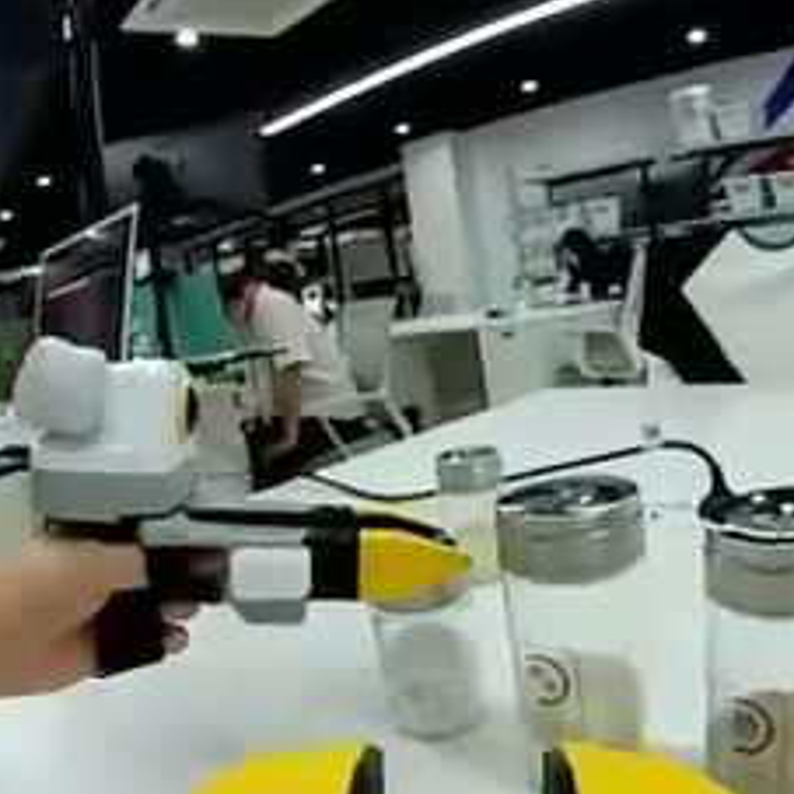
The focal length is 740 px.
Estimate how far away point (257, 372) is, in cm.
250.6
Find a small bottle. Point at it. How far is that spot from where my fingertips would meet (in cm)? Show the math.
Where the fingertips would meet: pixel (521, 718), depth: about 12.8 cm
Small bottle: pixel (424, 634), depth: about 31.0 cm
Forward = object depth - fingertip depth = 31.0 - 12.8 = 18.2 cm
Right of the fingertips: about -2.6 cm
Down from the fingertips: about 3.9 cm
Total distance = sqrt(forward^2 + right^2 + down^2) = sqrt(18.2^2 + (-2.6)^2 + 3.9^2) = 18.8 cm
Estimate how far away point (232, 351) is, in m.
2.026
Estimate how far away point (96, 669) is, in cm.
28.1
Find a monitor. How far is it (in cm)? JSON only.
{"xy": [85, 295], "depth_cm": 85.5}
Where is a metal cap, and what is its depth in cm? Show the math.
Pixel: (575, 529)
Edge pixels: (498, 529), (645, 529)
Size in pixels = 645 - 498 = 147 px
Real size: about 5.1 cm
Depth = focal length * real size / size in pixels = 740 * 5.1 / 147 = 25.7 cm
